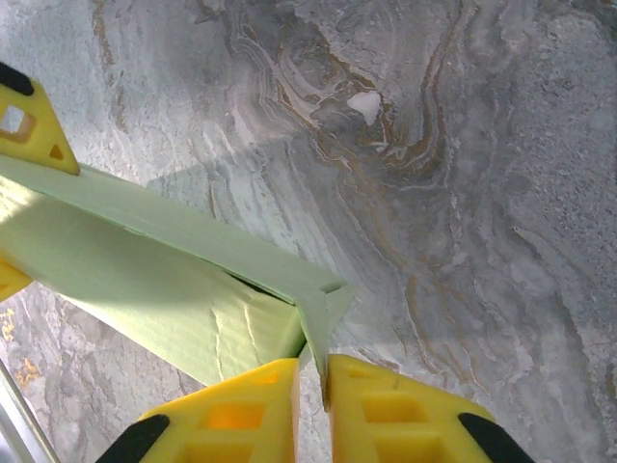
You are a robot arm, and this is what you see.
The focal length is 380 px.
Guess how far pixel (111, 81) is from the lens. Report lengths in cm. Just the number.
26.5
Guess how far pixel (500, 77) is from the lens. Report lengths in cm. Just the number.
21.4
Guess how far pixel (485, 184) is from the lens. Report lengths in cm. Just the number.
20.9
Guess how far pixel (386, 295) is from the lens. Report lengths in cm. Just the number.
21.1
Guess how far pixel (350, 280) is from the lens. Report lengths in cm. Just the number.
21.6
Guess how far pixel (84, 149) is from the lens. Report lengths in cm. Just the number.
26.2
